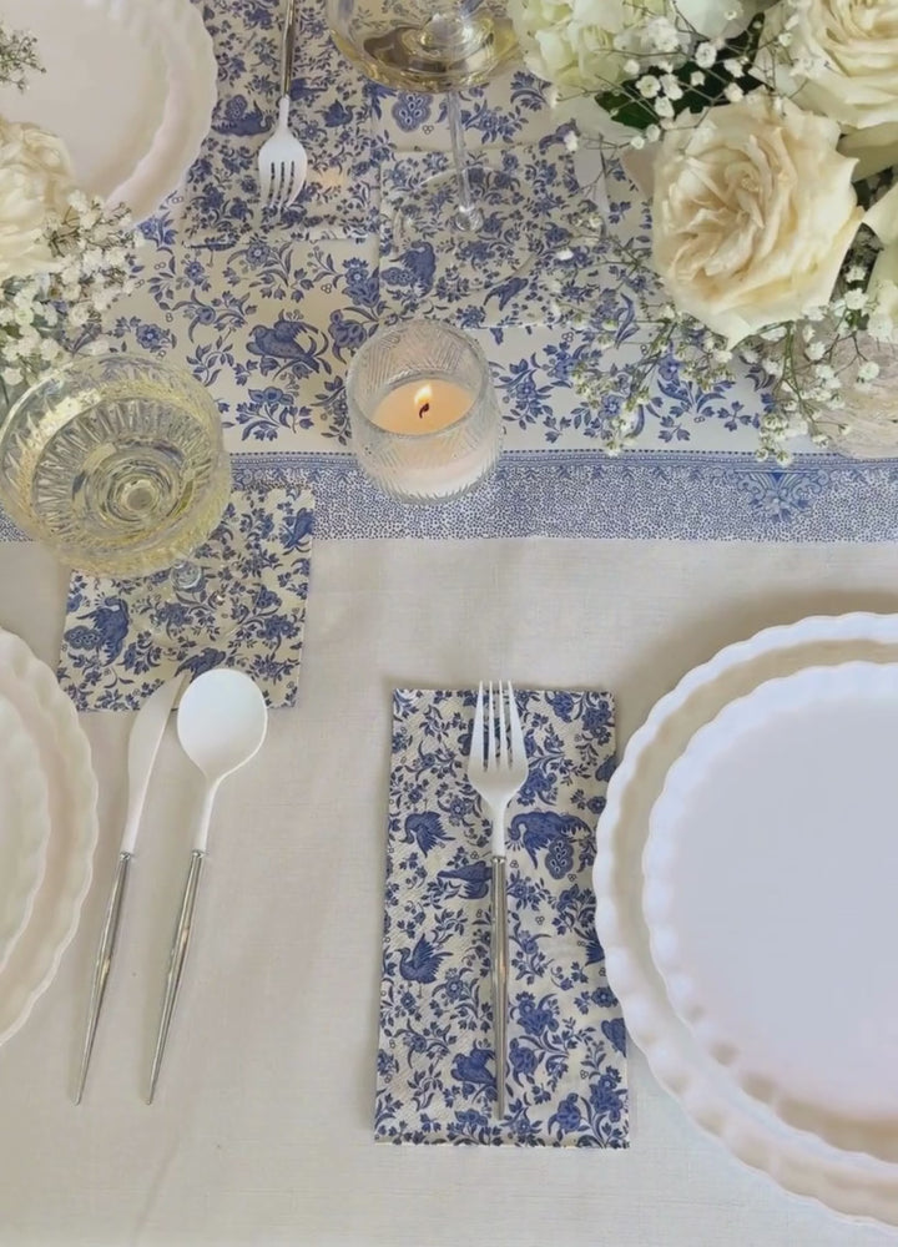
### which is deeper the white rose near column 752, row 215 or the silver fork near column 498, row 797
silver fork

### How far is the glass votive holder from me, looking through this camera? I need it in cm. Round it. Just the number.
74

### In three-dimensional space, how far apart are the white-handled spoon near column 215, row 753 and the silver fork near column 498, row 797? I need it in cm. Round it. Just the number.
12

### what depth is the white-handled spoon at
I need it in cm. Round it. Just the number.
70

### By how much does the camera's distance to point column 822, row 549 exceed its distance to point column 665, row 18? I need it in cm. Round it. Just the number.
13

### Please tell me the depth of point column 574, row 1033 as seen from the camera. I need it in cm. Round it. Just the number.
64

